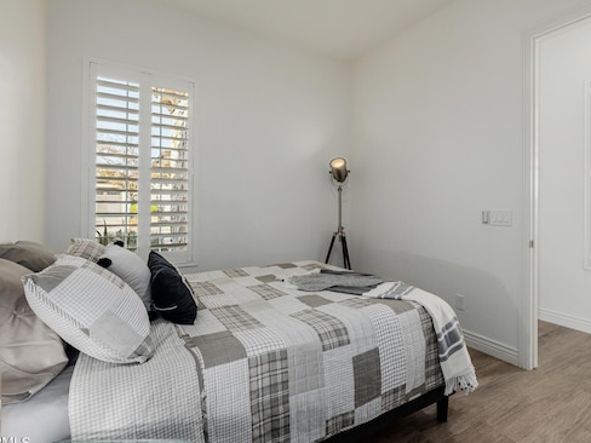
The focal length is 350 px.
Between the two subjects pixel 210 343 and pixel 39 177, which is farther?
pixel 39 177

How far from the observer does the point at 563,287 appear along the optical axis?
10.8ft

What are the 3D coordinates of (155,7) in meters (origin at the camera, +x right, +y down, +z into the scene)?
(-1.24, -1.92, 3.18)

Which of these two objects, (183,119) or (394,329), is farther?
(183,119)

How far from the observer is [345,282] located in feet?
7.59

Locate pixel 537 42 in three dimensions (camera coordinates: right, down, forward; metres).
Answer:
(1.79, -1.32, 2.33)

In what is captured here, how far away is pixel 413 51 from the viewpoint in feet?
10.9

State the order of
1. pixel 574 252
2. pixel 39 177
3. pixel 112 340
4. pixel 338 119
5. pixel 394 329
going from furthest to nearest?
1. pixel 338 119
2. pixel 574 252
3. pixel 39 177
4. pixel 394 329
5. pixel 112 340

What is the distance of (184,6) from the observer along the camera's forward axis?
320cm

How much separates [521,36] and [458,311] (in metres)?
2.27

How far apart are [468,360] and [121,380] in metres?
1.63

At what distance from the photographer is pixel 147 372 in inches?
49.6

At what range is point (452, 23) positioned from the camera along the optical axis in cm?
290

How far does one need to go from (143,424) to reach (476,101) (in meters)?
3.02

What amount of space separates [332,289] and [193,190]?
1.82 m

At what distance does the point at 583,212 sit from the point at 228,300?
339cm

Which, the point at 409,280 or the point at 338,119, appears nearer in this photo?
the point at 409,280

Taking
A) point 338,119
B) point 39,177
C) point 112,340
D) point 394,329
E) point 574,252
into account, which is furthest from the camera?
point 338,119

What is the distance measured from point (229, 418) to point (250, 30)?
3505mm

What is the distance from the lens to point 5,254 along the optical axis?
167 cm

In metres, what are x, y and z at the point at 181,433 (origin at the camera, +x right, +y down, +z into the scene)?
(-0.37, 0.70, 1.22)

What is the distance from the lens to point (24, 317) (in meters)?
1.21

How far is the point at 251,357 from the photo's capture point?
4.54 feet
